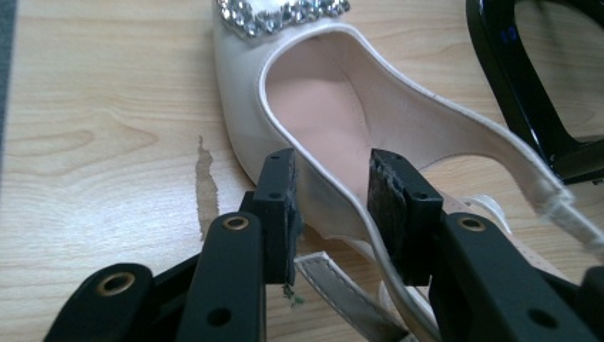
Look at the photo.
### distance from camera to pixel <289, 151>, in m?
0.104

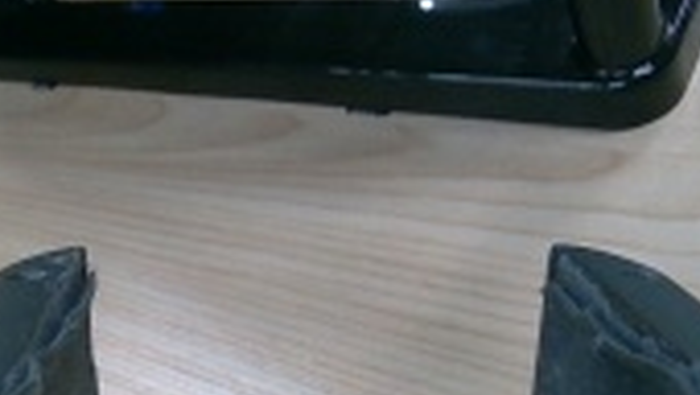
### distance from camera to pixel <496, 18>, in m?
0.220

